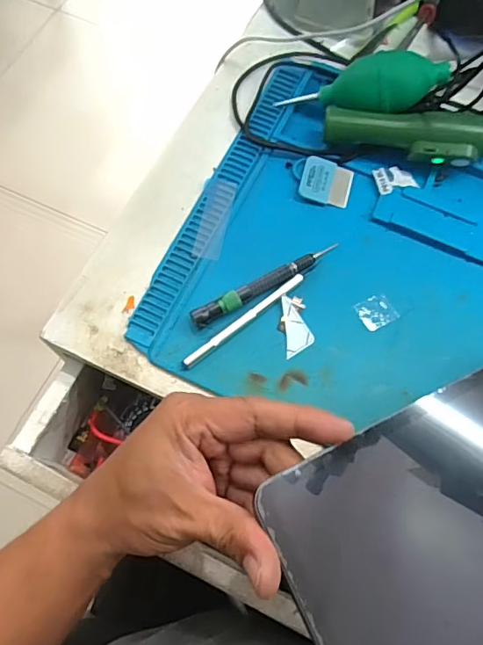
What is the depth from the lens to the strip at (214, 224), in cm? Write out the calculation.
Edges: (224, 179), (204, 259)
True size parallel to the image plane ≈ 6.7 cm
Size in the image = √((224 - 204)² + (259 - 179)²) = 82 px
Focal length ≈ 510 px
Depth = focal length · true size / size in the image = 510 · 6.7 / 82 = 41.7 cm
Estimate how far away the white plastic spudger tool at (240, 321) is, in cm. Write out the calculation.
Edges: (183, 366), (303, 276)
True size parallel to the image plane ≈ 11.4 cm
Size in the image = √((303 - 183)² + (366 - 276)²) = 150 px
Depth = focal length · true size / size in the image = 510 · 11.4 / 150 = 38.8 cm
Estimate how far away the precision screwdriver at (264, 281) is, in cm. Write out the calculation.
Edges: (192, 322), (337, 245)
True size parallel to the image plane ≈ 12.7 cm
Size in the image = √((337 - 192)² + (322 - 245)²) = 164 px
Depth = focal length · true size / size in the image = 510 · 12.7 / 164 = 39.5 cm
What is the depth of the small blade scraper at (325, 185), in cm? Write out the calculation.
Edges: (300, 176), (351, 188)
True size parallel to the image plane ≈ 4.4 cm
Size in the image = √((351 - 300)² + (188 - 176)²) = 52 px
Depth = focal length · true size / size in the image = 510 · 4.4 / 52 = 43.2 cm
